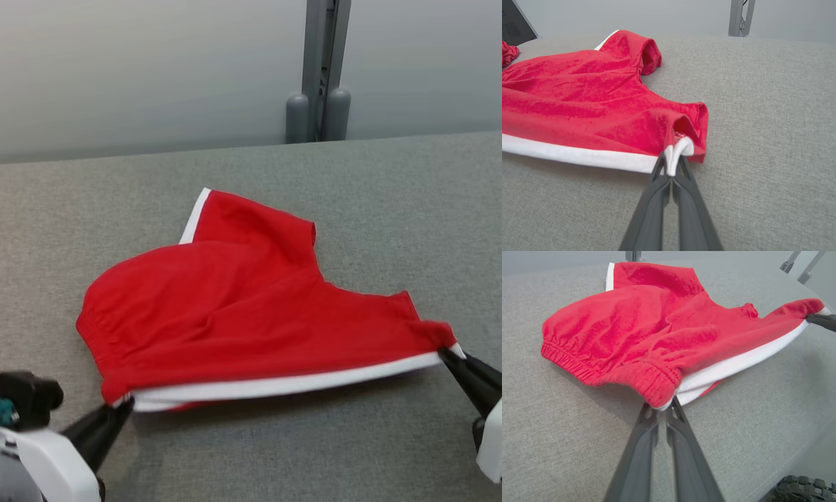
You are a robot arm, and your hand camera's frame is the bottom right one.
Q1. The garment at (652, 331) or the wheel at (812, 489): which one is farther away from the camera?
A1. wheel

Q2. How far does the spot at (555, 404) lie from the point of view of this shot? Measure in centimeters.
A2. 17.7

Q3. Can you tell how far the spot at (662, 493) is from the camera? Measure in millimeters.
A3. 167

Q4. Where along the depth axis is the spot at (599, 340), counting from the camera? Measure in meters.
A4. 0.192

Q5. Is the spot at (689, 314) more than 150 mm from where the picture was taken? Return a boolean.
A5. True

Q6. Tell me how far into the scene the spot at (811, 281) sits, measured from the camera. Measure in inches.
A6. 38.0

